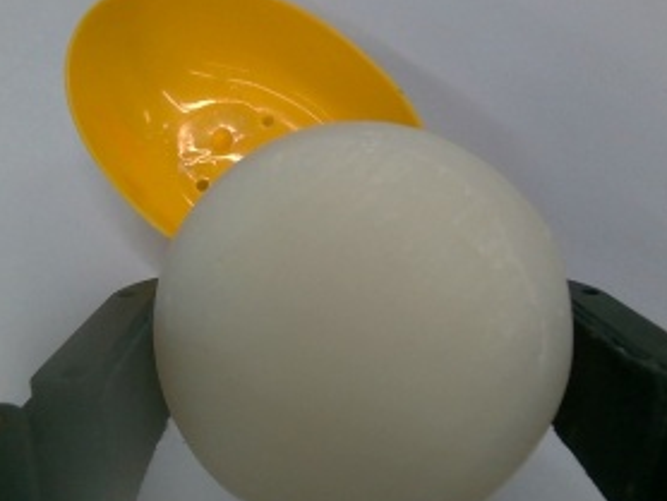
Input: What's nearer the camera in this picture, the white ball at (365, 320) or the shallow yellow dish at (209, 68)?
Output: The white ball.
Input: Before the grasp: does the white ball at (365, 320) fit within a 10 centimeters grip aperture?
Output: Yes.
